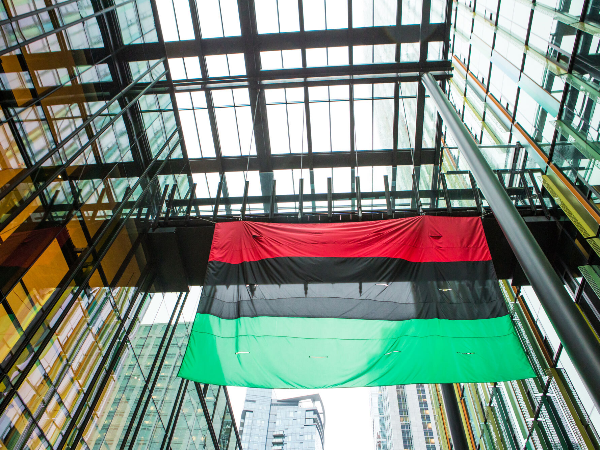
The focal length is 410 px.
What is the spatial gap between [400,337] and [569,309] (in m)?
4.33

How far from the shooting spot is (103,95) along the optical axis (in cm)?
1245

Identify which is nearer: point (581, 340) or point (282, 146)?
point (581, 340)

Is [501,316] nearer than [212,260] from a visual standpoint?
Yes

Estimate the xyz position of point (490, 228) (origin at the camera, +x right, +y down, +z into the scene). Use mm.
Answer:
(5775, 113, 12620)

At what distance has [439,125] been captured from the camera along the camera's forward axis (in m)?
20.8

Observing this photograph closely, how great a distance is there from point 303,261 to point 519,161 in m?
8.55

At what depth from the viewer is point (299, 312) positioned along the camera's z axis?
970 cm

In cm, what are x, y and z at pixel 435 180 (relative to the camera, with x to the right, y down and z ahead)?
(472, -156, 1445)

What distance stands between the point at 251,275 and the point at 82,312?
166 inches

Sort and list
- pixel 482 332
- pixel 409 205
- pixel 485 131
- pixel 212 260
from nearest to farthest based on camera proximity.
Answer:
pixel 482 332 < pixel 212 260 < pixel 409 205 < pixel 485 131

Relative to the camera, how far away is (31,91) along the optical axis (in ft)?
30.1

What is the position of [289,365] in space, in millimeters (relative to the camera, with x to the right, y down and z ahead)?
(-220, 2940, 8694)

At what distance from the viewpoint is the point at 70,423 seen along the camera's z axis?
943 centimetres

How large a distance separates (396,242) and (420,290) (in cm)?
156

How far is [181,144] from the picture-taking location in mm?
18674

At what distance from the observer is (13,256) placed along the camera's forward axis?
26.1ft

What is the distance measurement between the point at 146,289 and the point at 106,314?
247cm

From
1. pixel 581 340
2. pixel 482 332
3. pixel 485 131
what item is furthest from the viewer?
pixel 485 131

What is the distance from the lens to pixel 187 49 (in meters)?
19.1

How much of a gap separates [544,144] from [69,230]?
13142mm

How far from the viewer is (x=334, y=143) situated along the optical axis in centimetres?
2188
